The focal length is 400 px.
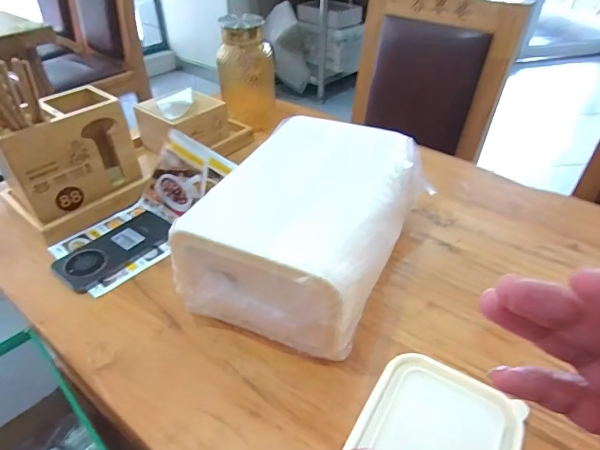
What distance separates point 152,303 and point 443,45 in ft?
3.46

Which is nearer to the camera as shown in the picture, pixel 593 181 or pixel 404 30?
pixel 593 181

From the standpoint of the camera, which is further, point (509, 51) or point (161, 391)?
point (509, 51)

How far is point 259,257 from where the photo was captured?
1.233 ft

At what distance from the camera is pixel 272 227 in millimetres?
408

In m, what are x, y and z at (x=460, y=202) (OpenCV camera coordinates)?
(0.275, -0.039, 0.689)

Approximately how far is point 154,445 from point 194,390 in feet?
0.20

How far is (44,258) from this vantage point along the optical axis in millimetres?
557

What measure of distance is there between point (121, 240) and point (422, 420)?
452mm

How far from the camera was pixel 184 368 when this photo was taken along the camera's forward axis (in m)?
0.43

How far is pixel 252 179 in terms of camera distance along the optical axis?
47.6 cm

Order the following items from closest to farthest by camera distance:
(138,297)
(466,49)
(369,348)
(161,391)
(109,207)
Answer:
(161,391) → (369,348) → (138,297) → (109,207) → (466,49)

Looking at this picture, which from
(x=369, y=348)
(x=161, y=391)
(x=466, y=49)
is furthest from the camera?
(x=466, y=49)

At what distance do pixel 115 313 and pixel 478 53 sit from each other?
1065mm

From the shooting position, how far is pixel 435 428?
0.37 m

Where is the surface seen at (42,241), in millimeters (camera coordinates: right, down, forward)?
(-373, 25, 585)

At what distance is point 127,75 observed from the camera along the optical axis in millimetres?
2075

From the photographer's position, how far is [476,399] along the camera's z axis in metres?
0.39

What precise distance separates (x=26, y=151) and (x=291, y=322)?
1.379ft

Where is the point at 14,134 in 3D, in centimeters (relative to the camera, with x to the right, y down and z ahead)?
(-36.4, -11.5, 51.7)

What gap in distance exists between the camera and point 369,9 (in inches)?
47.68

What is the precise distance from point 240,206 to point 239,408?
208 millimetres

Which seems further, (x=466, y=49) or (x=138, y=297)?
(x=466, y=49)
